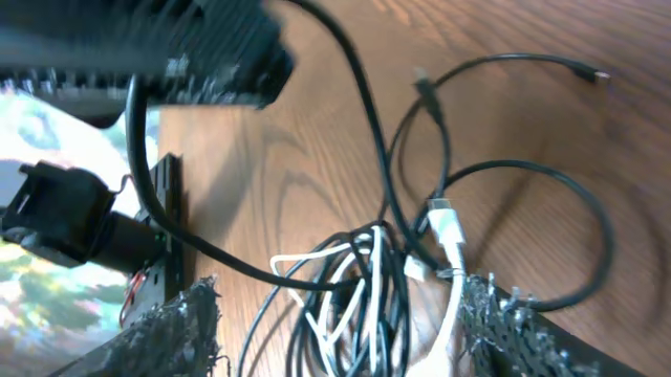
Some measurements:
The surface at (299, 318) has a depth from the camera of 270 millimeters.
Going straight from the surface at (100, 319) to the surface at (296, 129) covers 1364 millimeters.
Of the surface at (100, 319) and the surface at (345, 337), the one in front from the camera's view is the surface at (345, 337).
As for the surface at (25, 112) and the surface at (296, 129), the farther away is the surface at (25, 112).
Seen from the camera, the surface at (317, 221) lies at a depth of 320 millimeters.
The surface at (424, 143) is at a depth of 293 millimeters.
